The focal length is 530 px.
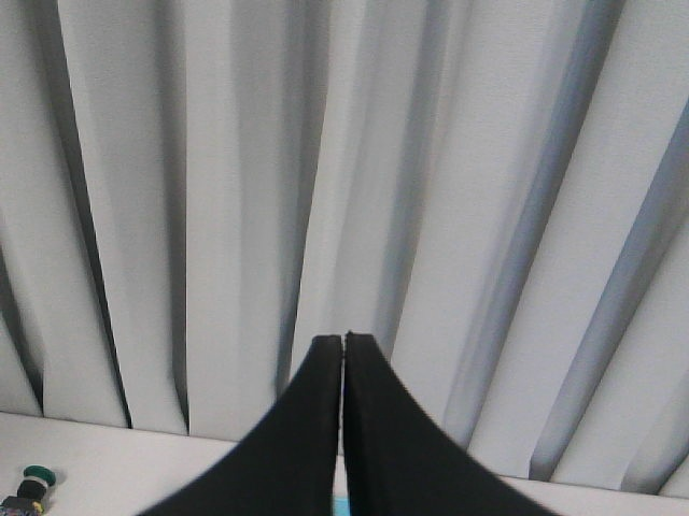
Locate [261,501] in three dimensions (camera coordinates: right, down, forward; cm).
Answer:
(-0.9, 2.8, 5.8)

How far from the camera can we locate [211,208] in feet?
1.666

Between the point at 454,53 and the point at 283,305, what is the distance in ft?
1.036

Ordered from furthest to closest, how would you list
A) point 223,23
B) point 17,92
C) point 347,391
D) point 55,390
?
1. point 55,390
2. point 17,92
3. point 223,23
4. point 347,391

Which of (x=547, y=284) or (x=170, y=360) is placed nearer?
(x=547, y=284)

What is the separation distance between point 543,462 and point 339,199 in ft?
1.546

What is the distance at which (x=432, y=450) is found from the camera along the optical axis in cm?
7.1

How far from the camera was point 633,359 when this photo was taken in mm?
564

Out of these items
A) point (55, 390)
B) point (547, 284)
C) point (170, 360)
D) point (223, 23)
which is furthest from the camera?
point (55, 390)

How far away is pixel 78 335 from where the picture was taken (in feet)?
2.033

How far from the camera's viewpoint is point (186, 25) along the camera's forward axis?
0.427 m

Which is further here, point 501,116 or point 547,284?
point 547,284

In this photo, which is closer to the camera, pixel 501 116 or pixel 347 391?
pixel 347 391

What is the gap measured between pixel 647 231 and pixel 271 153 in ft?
1.199

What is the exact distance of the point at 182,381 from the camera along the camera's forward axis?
0.670 metres

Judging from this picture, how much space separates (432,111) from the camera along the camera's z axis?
48.1cm

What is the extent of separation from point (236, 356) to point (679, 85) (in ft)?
1.631

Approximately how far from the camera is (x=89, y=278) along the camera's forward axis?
59.3 cm

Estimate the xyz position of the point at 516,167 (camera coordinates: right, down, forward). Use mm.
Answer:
(156, -70, 473)

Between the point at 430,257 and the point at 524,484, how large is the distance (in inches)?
14.53

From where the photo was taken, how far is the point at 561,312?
1.771 ft

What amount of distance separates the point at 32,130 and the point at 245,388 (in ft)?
1.177

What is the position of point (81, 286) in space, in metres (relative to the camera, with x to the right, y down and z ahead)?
(-0.286, 0.045, 0.589)
